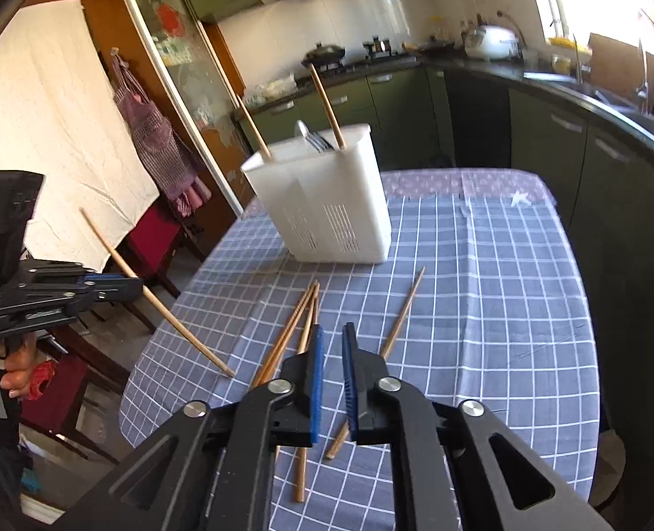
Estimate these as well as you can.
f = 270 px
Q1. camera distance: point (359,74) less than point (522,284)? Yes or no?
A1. No

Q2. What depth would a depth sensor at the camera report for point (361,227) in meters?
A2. 0.293 metres

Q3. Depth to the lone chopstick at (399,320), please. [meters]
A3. 0.266 metres

